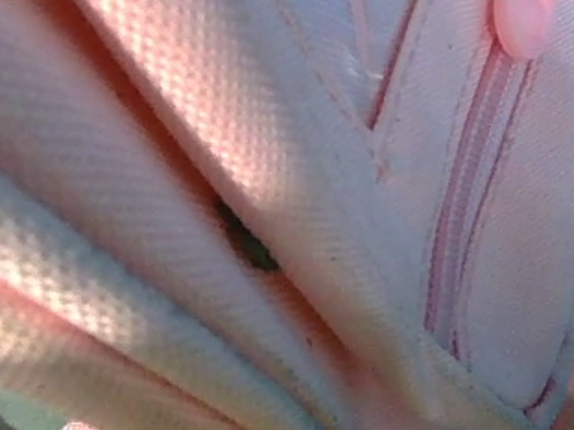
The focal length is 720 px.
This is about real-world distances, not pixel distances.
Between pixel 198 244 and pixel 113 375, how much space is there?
0.014 meters

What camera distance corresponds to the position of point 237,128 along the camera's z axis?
0.067m

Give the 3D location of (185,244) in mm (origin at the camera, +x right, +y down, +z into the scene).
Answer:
(-9, 3, 66)

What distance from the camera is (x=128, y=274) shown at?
0.062m

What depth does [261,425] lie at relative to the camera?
0.071 m

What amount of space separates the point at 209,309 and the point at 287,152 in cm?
1.7

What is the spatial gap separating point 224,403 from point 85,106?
0.099ft

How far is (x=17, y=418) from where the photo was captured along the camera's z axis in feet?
0.265

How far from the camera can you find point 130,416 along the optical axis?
0.212 ft

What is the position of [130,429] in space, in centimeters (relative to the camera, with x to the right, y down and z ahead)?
(-1.4, 2.0, 6.6)

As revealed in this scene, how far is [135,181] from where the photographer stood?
63mm

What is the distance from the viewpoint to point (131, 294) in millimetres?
61

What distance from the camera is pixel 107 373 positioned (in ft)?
0.204

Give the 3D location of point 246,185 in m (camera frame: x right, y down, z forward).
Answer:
(-0.004, -0.003, 0.070)

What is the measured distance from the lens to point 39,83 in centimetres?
5.6
